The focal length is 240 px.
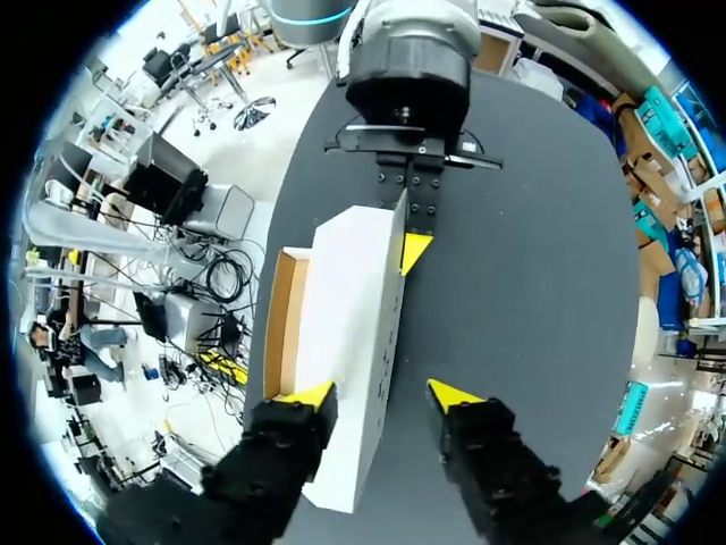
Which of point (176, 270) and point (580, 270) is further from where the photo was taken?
point (176, 270)

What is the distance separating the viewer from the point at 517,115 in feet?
0.991

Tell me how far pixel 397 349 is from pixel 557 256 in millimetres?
274

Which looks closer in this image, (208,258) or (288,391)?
(288,391)

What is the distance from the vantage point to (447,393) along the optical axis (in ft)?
0.308

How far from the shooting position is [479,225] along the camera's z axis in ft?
0.957

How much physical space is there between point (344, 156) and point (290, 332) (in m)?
0.261

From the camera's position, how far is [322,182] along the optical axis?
1.017 feet

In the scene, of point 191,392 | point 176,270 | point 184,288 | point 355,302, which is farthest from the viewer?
point 191,392

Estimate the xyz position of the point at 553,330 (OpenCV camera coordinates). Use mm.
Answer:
(252, 58, 273)

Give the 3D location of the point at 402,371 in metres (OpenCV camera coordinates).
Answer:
(0.029, 0.100, 0.282)

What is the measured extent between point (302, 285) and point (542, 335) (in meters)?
0.335

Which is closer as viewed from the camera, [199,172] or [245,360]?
[199,172]

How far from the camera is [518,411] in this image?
266mm

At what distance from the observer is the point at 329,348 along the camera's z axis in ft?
0.433

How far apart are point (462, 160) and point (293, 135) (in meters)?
1.475

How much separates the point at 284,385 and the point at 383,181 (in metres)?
0.276

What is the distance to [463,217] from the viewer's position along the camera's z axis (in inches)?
11.56

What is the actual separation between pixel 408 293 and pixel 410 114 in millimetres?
212

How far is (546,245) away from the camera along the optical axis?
0.930ft

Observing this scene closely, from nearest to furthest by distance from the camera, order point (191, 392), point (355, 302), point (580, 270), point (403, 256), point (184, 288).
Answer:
point (355, 302) → point (403, 256) → point (580, 270) → point (184, 288) → point (191, 392)

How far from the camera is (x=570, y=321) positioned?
272mm

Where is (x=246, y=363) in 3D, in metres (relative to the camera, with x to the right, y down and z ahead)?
(-0.623, 0.347, 0.967)
